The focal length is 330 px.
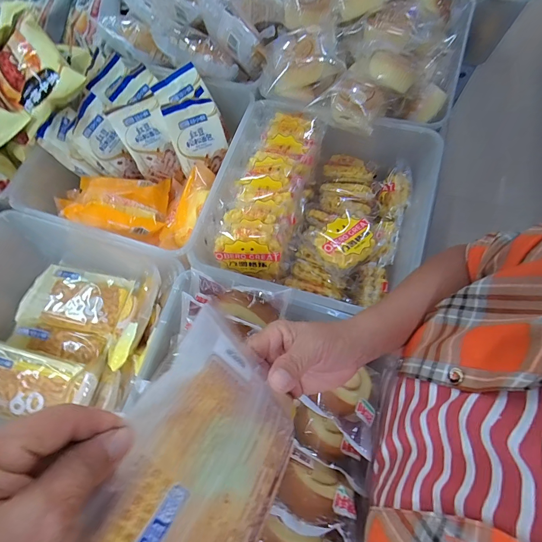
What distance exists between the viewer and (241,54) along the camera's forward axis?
0.451 m

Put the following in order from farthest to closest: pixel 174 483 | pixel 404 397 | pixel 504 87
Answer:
pixel 504 87 > pixel 404 397 > pixel 174 483

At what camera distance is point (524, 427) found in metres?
0.182

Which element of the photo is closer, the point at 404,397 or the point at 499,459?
the point at 499,459

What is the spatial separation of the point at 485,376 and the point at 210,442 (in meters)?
0.184

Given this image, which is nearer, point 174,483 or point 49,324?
point 174,483

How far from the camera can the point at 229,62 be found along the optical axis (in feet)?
1.580

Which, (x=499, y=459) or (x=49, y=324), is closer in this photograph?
(x=499, y=459)

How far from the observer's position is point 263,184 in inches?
17.65

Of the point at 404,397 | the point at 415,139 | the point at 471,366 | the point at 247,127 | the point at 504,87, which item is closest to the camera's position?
the point at 471,366

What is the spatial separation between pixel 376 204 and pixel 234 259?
221 mm

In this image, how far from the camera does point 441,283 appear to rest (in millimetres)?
320

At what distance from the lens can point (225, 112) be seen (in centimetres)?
52.1

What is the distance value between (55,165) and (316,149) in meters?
0.392

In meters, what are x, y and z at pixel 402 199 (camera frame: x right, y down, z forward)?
(0.183, -0.100, 0.462)

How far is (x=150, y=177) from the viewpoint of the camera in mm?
541

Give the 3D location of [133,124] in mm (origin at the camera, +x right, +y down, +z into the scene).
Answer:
(-200, -214, 485)

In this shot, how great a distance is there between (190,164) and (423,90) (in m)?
0.327

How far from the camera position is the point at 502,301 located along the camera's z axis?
239 millimetres

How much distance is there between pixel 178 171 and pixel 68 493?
1.606 ft

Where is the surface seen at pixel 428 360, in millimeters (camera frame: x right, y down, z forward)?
(127, 73, 268)

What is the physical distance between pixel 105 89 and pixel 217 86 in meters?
0.160

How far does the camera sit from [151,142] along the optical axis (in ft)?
1.660
